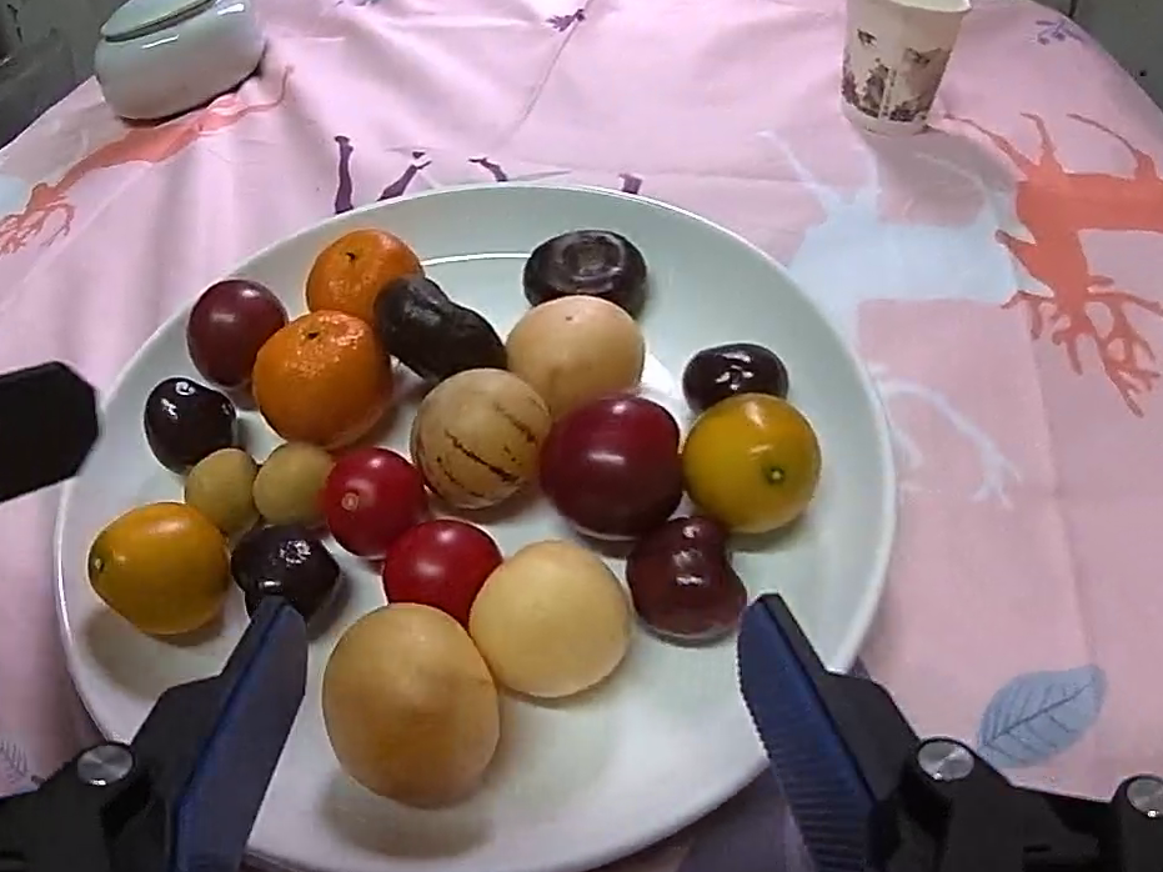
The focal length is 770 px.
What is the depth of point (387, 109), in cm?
44.4
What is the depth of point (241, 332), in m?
0.251
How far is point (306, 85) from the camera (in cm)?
47.2
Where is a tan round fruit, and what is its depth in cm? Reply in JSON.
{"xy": [409, 692], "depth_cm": 14.9}
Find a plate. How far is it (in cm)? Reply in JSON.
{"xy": [596, 777], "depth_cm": 17.1}
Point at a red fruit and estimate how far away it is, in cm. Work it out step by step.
Location: (374, 495)
Edge pixels: (331, 532), (410, 463)
Span in pixels = sqrt((410 - 331)^2 + (532 - 463)^2) = 105 px
Real span ≈ 2.9 cm
Depth = focal length * real span / span in pixels = 770 * 2.9 / 105 = 21.3 cm
